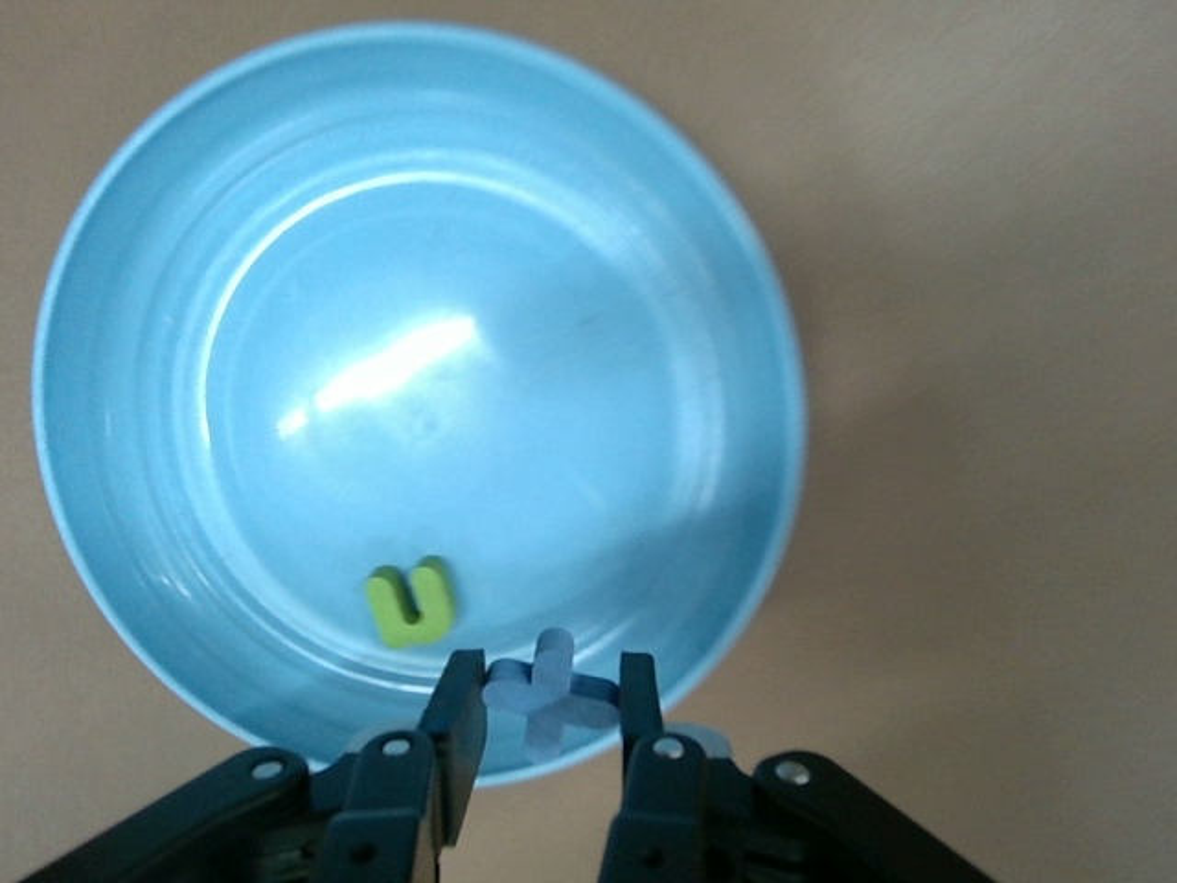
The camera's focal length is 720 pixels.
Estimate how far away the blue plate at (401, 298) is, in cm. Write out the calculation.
Actual size ≈ 19.5 cm
Edge pixels: (37, 447), (787, 316)
Apparent size = √((787 − 37)² + (447 − 316)²) = 761 px
Distance from the camera = focal length × actual size ÷ apparent size = 720 × 19.5 ÷ 761 = 18.4 cm
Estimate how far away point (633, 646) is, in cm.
20.4
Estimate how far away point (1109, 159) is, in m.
0.192
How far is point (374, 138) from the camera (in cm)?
18.6
